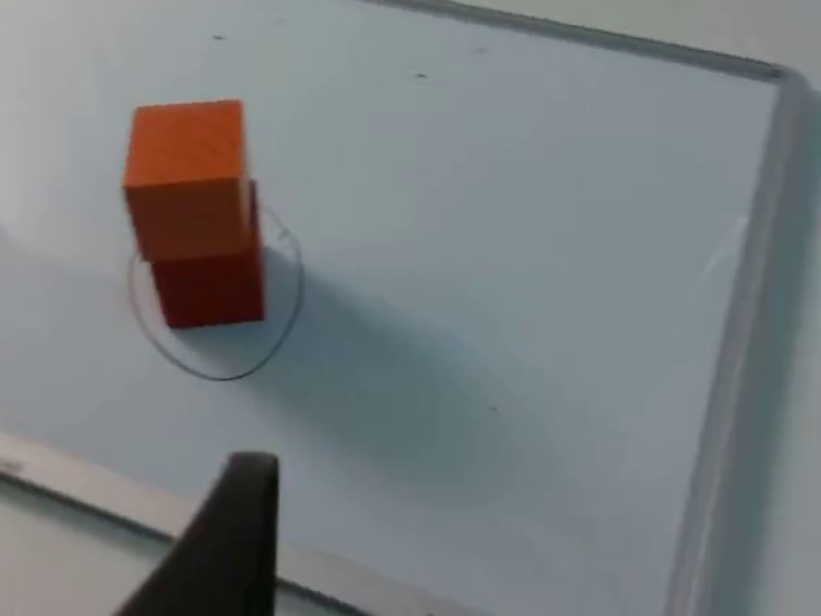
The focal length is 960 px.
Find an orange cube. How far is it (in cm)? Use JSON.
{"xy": [187, 168], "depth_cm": 39.8}
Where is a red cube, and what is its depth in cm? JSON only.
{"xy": [209, 288], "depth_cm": 44.7}
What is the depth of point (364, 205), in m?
0.521
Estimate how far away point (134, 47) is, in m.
0.628
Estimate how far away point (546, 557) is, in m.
0.389
